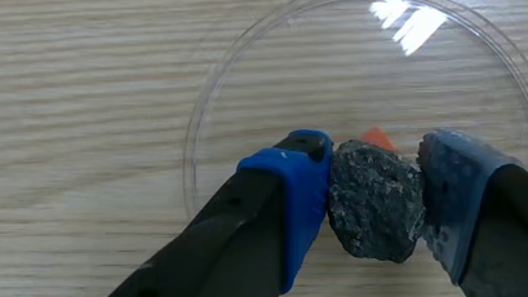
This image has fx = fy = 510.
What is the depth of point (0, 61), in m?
0.129
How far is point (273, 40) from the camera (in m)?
0.132
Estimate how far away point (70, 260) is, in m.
0.130
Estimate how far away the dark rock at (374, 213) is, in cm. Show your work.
True span: about 2.8 cm
Edges: (368, 257), (383, 151)
Apparent span = sqrt((383 - 368)^2 + (257 - 151)^2) = 107 px
Distance = focal length * true span / apparent span = 510 * 2.8 / 107 = 13.3 cm
